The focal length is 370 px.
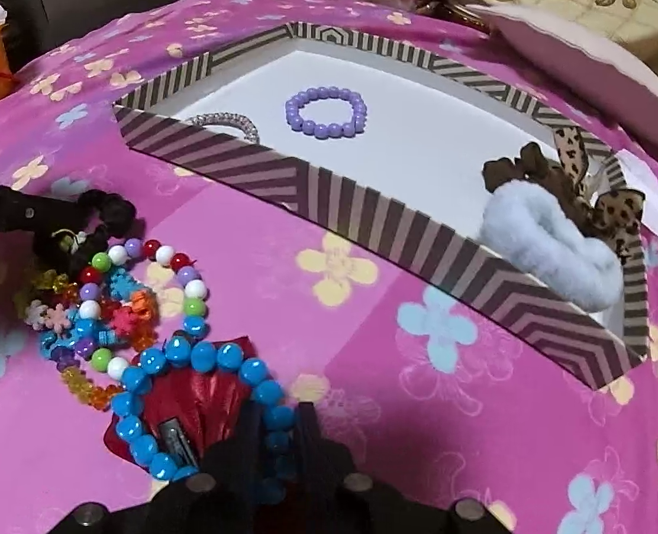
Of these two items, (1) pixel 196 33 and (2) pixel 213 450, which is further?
(1) pixel 196 33

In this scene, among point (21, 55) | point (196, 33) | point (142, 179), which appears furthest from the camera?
point (21, 55)

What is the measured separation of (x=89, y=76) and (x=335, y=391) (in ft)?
1.413

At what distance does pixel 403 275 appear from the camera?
0.171 metres

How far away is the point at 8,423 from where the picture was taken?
0.102m

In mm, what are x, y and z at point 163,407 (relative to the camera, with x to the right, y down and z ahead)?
(-57, 49, 110)

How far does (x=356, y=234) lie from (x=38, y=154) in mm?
273

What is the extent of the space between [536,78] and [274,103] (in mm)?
421

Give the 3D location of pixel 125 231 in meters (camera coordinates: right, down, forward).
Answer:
(-0.101, -0.021, 0.161)

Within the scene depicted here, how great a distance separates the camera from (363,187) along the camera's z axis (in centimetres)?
14.7

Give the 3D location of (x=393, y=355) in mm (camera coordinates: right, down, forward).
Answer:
(27, 35, 145)

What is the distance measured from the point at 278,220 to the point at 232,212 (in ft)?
0.084

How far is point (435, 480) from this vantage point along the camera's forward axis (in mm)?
114

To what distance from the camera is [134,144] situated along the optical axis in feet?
0.705

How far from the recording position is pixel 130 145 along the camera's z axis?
0.219 metres

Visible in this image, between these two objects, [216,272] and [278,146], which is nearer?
[216,272]

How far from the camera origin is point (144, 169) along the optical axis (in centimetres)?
20.9

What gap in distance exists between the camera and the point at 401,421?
12.8 cm

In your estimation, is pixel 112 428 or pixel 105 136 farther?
pixel 105 136

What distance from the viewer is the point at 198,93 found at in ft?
0.849

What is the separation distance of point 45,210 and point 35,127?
0.220 meters

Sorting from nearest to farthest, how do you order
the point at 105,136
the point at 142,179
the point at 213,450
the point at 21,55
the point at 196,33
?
the point at 213,450, the point at 142,179, the point at 105,136, the point at 196,33, the point at 21,55

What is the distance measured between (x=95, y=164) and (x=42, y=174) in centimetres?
5.1
